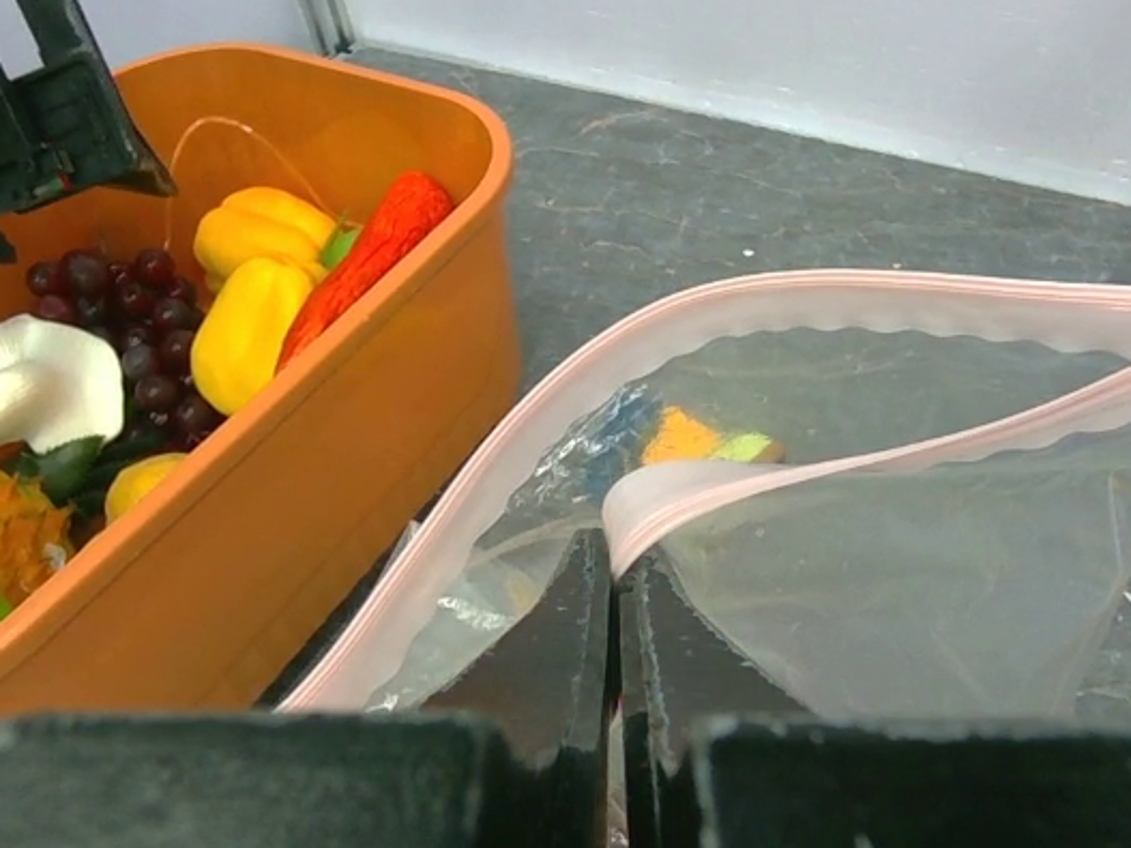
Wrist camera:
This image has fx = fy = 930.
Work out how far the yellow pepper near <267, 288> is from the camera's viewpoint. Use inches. 18.4
